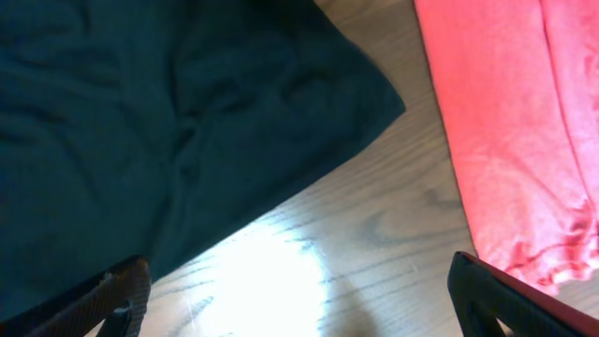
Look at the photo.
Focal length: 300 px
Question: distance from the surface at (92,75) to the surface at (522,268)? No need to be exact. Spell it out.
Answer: Forty-six centimetres

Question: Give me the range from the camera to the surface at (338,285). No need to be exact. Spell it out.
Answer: Thirty-two centimetres

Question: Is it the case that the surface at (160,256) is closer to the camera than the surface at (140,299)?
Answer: No

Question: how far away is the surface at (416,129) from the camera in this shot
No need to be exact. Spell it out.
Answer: Thirty centimetres

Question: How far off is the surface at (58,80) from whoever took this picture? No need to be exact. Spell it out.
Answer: Twenty-six centimetres

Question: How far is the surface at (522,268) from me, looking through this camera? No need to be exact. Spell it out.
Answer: Thirty-two centimetres

